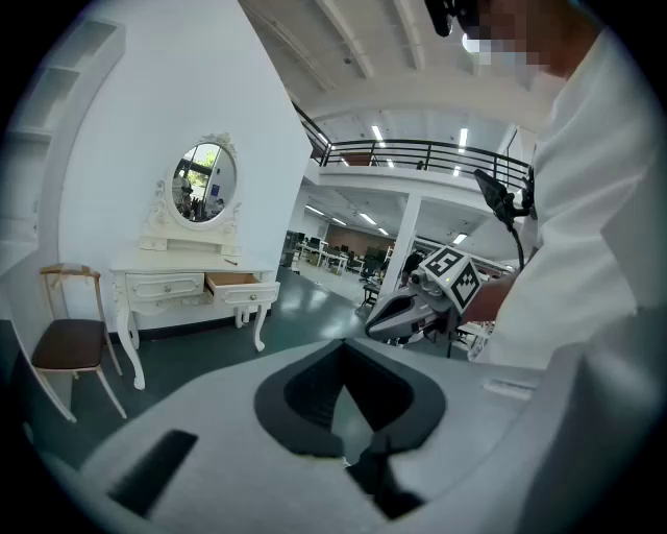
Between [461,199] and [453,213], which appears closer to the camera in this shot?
[461,199]

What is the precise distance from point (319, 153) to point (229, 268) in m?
4.289

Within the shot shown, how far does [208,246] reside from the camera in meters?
1.054

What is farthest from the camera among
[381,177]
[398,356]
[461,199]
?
[381,177]

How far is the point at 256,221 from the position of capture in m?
1.422

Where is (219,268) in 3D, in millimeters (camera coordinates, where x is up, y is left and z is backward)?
(-19, 738, -842)

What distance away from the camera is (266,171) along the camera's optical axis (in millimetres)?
1317

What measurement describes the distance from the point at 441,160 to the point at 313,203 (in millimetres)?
4116

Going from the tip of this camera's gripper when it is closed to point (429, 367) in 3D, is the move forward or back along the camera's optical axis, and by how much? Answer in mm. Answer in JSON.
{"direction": "back", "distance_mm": 46}

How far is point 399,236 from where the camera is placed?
305.9cm

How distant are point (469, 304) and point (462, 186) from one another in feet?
11.346

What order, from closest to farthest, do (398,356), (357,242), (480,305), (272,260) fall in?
(398,356) < (480,305) < (272,260) < (357,242)

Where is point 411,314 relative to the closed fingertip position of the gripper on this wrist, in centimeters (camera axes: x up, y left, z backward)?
(-1.6, -9.6, -9.5)

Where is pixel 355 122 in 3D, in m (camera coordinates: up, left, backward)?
(3.526, -0.447, -3.054)

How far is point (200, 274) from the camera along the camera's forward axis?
2.427ft

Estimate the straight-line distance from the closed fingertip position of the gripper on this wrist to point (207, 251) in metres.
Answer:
1.390

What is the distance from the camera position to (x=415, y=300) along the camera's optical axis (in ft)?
0.715

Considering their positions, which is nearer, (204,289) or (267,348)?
(204,289)

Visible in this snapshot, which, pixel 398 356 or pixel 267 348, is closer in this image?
pixel 398 356

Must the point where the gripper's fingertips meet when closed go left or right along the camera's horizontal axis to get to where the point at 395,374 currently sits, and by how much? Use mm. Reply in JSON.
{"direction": "right", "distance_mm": 19}

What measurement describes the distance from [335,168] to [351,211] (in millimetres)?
1920

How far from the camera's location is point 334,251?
591.8 cm

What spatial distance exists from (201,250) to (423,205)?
429.6 centimetres

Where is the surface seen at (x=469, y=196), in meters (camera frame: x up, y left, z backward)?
(1.342, -2.561, -2.370)

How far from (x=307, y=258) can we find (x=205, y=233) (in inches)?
189.72

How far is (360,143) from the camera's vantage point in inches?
137.67

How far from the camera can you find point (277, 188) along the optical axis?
1.519 meters
